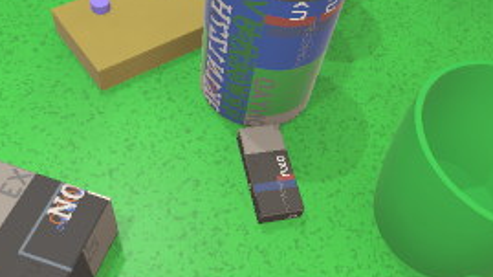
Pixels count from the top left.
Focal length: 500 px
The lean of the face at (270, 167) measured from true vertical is 90 deg.
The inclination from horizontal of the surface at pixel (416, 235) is 83 deg.
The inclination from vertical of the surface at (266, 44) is 0 deg.
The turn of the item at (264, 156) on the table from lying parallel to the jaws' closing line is 77 deg.
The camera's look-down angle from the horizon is 55 deg.
